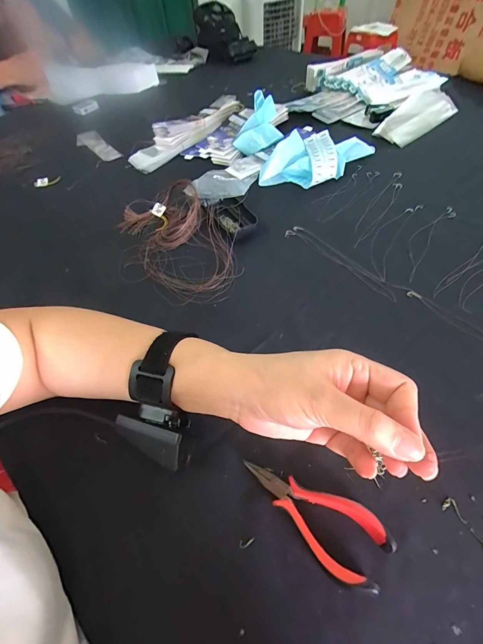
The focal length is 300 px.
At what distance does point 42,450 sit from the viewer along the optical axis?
276mm

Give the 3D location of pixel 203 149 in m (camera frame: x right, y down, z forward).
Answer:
(-0.072, -0.326, 0.570)

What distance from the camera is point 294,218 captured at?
0.457m

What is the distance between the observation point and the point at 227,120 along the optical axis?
2.043ft

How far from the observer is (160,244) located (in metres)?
0.446

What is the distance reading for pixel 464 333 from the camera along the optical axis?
1.068 ft

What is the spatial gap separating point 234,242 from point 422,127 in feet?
1.593

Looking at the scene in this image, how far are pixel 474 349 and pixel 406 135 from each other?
1.543 feet

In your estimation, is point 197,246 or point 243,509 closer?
point 243,509

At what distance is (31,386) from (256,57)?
3.361 ft

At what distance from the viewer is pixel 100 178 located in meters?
0.608

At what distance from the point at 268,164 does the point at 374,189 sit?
0.180m

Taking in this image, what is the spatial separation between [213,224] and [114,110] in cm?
75.3

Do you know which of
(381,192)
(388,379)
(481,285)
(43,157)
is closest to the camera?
(388,379)

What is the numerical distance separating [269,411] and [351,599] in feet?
0.469

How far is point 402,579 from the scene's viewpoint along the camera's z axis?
211 millimetres

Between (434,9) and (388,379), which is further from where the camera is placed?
(434,9)

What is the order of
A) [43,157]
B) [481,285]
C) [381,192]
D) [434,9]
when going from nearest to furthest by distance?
[481,285] → [381,192] → [43,157] → [434,9]

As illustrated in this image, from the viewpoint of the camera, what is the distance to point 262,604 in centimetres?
20.9

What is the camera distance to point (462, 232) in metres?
0.416

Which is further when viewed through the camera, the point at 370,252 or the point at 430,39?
the point at 430,39

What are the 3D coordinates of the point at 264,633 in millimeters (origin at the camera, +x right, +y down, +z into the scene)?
(15, 207, 200)

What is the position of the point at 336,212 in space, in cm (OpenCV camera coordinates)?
(14.5, -16.8, 46.1)
